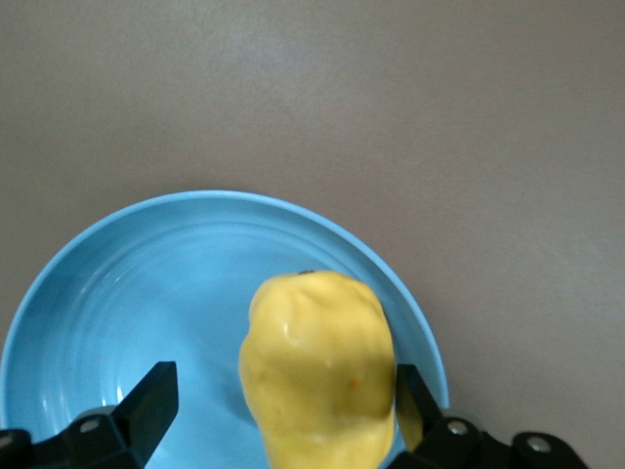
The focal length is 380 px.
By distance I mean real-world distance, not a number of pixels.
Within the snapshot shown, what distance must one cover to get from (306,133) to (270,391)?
0.361 feet

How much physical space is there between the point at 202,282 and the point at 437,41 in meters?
0.152

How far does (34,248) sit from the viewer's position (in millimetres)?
182

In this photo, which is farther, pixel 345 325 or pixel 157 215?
pixel 157 215

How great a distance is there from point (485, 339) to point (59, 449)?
0.170 m

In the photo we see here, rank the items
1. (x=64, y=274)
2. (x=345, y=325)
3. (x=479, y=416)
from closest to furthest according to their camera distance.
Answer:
1. (x=345, y=325)
2. (x=64, y=274)
3. (x=479, y=416)

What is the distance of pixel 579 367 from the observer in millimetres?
180

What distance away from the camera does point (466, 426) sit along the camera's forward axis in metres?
0.104

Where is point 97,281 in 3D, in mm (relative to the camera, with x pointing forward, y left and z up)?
(171, 99, -21)

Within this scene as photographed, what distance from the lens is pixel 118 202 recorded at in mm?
179

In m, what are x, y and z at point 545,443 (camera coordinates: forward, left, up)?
(0.095, -0.059, -0.053)

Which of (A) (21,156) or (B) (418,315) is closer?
(B) (418,315)

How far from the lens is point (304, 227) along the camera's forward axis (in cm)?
16.4

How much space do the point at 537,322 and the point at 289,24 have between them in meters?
0.180

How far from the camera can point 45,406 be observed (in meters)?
0.177

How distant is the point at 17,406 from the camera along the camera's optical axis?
0.564 feet

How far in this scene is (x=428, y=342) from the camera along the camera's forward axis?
15.6 cm

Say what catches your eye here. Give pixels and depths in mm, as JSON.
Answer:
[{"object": "plate", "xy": [146, 293], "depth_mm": 175}, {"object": "potato", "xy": [317, 371], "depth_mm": 130}]
